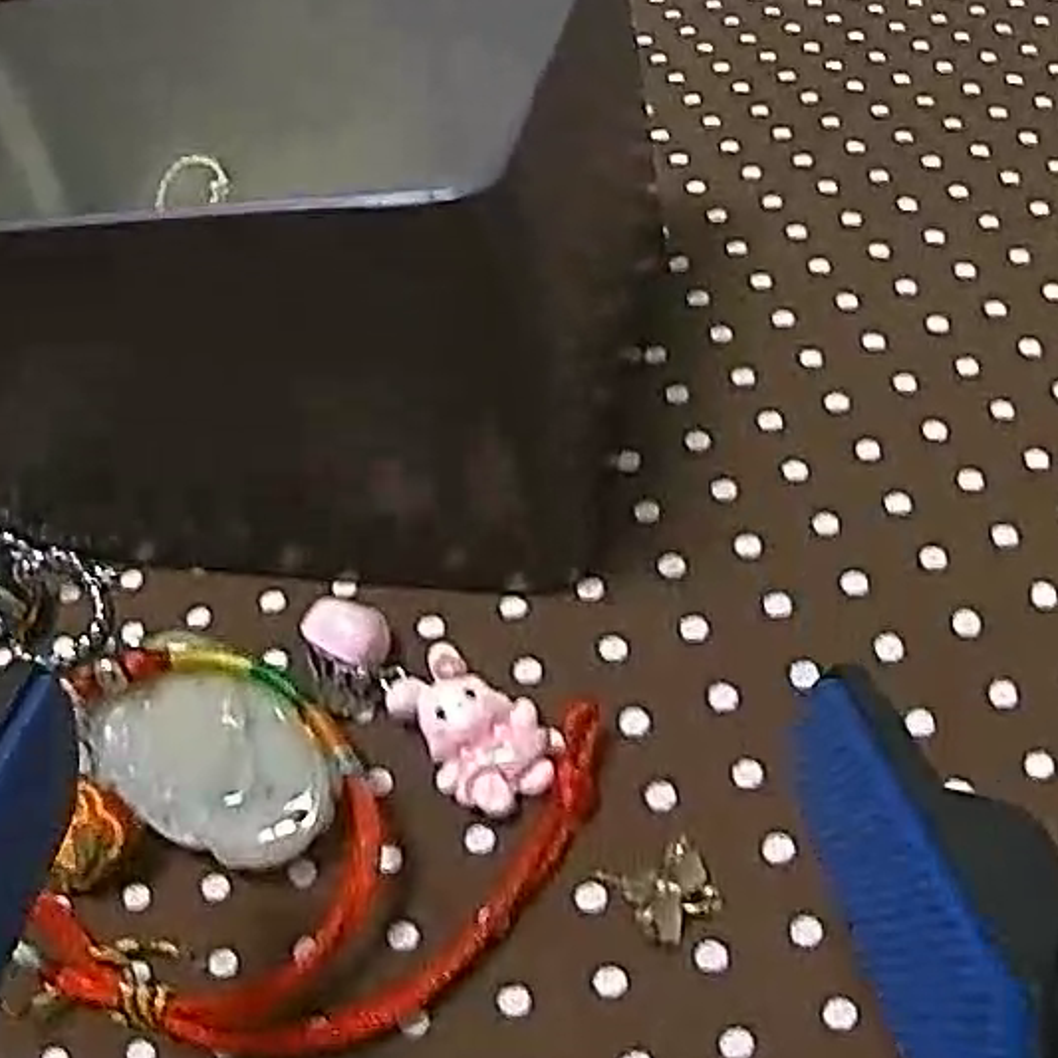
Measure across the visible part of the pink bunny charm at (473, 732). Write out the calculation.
Physical size ≈ 2.1 cm
Edge pixels: (423, 679), (531, 795)
Size in pixels = √((531 − 423)² + (795 − 679)²) = 158 px
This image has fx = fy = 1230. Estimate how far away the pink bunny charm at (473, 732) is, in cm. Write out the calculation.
Distance from the camera = focal length × physical size ÷ size in pixels = 1230 × 2.1 ÷ 158 = 16.3 cm
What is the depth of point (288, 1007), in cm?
13.5
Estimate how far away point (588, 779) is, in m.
0.149
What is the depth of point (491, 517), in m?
0.168
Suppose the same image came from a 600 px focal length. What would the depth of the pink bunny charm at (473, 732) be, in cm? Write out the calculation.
Distance from the camera = focal length × physical size ÷ size in pixels = 600 × 2.1 ÷ 158 = 8.0 cm
